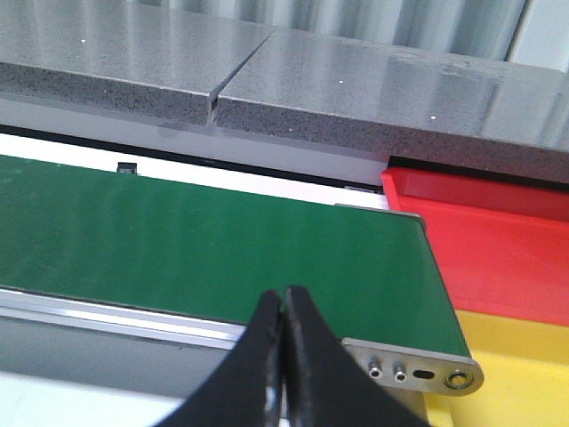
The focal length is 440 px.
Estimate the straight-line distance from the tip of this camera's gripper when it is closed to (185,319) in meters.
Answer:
0.145

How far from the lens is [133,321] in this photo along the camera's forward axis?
0.247 meters

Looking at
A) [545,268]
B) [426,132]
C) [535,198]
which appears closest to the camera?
[545,268]

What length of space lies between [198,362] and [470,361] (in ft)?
0.505

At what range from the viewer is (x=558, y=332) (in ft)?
1.091

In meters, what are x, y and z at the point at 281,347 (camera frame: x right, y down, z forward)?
(0.000, 0.029, 0.087)

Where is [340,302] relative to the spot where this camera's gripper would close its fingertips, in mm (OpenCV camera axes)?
(34, 30, 154)

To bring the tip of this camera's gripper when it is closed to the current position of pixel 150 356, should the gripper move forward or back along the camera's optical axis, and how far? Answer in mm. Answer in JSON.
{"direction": "forward", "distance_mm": 144}

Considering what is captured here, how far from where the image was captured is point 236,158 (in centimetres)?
56.4

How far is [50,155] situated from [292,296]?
0.523 metres

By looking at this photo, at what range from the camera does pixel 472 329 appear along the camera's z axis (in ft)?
1.109

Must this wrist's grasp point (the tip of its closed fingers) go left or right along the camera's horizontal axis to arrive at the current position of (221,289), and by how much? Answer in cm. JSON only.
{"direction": "left", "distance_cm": 4.0}

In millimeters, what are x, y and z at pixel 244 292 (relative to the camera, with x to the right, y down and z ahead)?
(-23, 55, 268)

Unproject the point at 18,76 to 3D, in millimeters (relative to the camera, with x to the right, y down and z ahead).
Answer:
(-306, -147, 512)

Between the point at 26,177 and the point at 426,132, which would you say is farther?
the point at 426,132

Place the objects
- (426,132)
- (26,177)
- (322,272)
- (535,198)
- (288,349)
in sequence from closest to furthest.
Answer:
1. (288,349)
2. (322,272)
3. (26,177)
4. (426,132)
5. (535,198)

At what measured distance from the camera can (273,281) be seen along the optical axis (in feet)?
0.919

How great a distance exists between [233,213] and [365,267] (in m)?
0.110

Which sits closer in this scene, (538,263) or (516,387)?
(516,387)

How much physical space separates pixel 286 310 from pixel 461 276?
371mm

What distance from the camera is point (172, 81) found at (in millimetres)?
534

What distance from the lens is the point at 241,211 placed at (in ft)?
1.138

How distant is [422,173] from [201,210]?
0.309 m

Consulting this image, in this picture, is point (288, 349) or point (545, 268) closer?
point (288, 349)

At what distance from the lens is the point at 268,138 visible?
0.539m

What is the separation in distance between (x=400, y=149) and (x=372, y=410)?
1.565 ft

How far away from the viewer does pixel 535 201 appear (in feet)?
1.759
